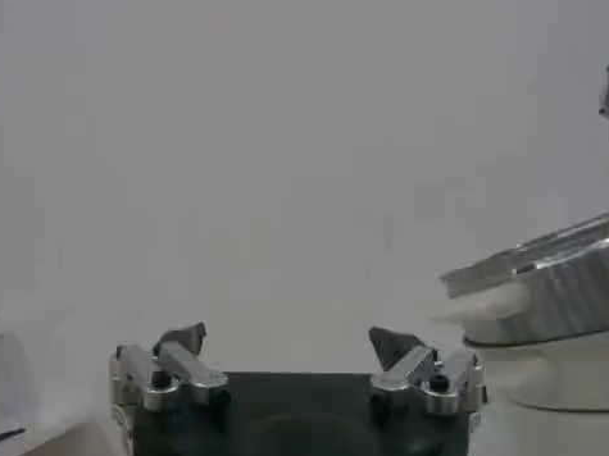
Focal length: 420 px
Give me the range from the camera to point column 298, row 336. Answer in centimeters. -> about 68.2 cm
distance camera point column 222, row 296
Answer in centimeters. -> about 67.4 cm
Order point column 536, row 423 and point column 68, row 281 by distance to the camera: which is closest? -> point column 536, row 423
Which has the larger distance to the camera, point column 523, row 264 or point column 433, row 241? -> point column 433, row 241
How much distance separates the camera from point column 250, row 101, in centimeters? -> about 71.0 cm
